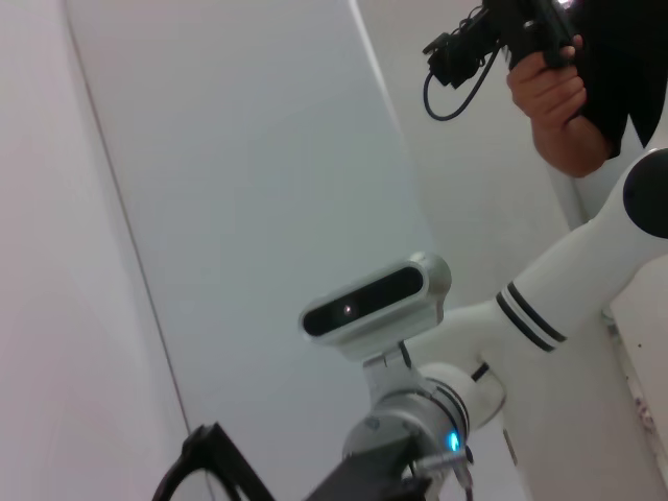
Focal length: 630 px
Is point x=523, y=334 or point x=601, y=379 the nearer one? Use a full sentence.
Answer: From the camera's viewpoint, the closer of point x=523, y=334 and point x=601, y=379 is point x=523, y=334.
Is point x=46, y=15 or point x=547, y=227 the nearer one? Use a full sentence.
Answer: From the camera's viewpoint, the closer of point x=46, y=15 and point x=547, y=227 is point x=46, y=15.
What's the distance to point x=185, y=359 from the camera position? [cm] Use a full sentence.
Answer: The photo places point x=185, y=359 at a depth of 84.0 cm.
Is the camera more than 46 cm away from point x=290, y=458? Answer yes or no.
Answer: Yes
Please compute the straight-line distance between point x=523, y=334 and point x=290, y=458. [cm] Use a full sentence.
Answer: Between point x=523, y=334 and point x=290, y=458, the distance is 40.8 cm.
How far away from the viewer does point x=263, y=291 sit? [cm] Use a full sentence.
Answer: Measured from the camera, point x=263, y=291 is 83.1 cm away.
